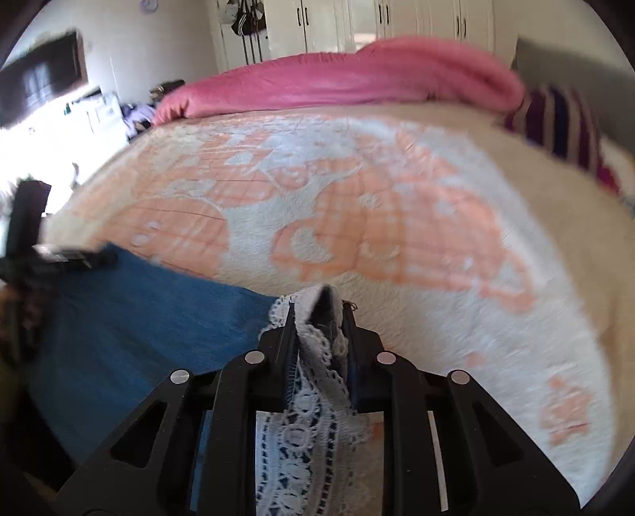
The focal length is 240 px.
Input: the depth at the surface at (429,295)?
A. 52 mm
B. 167 mm
C. 29 mm
D. 93 mm
Output: B. 167 mm
Input: Estimate the camera's range to the surface at (398,77).
A. 658 mm
B. 970 mm
Output: A. 658 mm
Input: Depth to the surface at (425,74), please.
A. 374 mm
B. 688 mm
C. 204 mm
D. 1264 mm
Output: B. 688 mm
Input: Identify whichever of the surface at (343,163) and the surface at (264,376) lies farther from the camera.
A. the surface at (264,376)
B. the surface at (343,163)
Output: B. the surface at (343,163)
